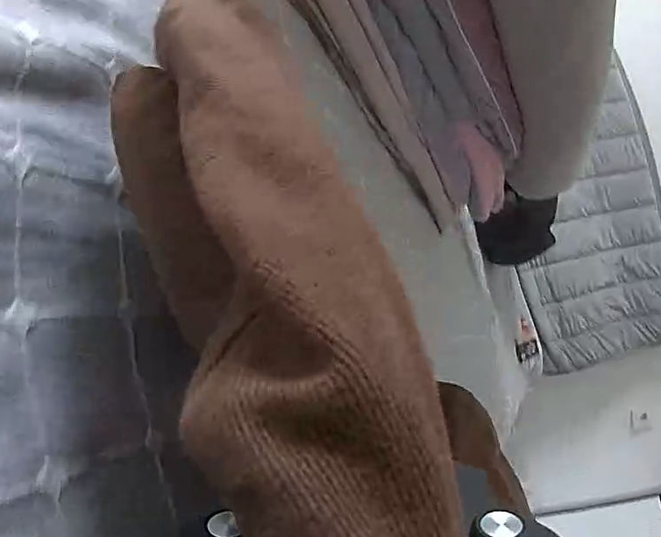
From the viewpoint of this photo, the point at <38, 448> is 17.7 centimetres away.
The scene depth at the point at <53, 532> is 17.0 centimetres.
Straight-line distance, the point at <17, 396> to the point at <38, 448>: 2.2 centimetres.
Of the point at <382, 457> and the point at <536, 479>, nearest the camera position is the point at <382, 457>.
From the look of it, the point at <467, 247> is 124.3 centimetres from the camera.
